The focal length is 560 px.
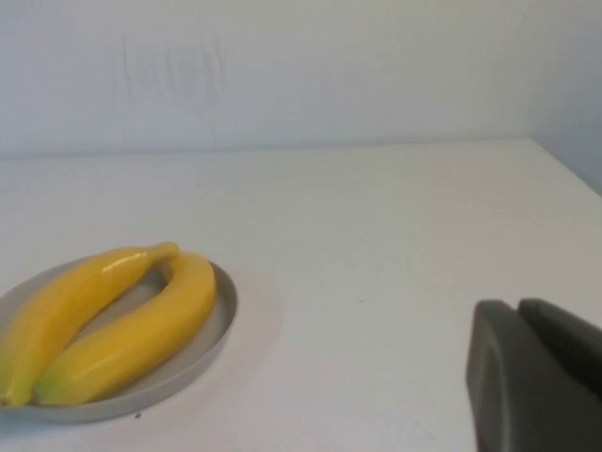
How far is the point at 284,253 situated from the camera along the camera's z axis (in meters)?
0.522

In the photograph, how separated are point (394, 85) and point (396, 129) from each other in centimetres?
6.1

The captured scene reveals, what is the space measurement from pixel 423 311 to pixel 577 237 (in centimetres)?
20.0

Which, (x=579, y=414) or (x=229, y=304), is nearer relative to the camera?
(x=579, y=414)

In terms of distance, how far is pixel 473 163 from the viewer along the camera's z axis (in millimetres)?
705

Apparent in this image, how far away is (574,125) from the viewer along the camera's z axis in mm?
777

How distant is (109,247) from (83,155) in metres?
0.265

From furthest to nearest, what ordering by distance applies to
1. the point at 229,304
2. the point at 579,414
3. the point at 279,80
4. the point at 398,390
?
the point at 279,80 → the point at 229,304 → the point at 398,390 → the point at 579,414

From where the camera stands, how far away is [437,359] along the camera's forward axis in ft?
1.269

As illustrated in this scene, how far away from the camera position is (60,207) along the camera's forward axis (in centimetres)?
62.2

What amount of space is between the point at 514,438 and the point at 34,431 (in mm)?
338

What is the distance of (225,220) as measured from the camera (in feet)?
1.918

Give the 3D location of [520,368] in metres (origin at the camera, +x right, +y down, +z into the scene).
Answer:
(0.035, 0.021, 0.088)

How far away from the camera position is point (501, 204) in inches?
23.67

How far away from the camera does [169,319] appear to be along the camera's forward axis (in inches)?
14.66

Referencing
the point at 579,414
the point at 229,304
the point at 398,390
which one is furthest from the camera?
the point at 229,304

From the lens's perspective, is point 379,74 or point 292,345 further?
point 379,74

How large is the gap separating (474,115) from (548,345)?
715 mm

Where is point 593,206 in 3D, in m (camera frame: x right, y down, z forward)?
(0.311, -0.027, 0.592)

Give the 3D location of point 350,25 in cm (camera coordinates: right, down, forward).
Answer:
(7.0, -25.1, 69.1)

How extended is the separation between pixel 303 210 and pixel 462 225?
6.40 inches

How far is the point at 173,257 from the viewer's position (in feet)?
1.516

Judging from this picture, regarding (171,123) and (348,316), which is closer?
(348,316)
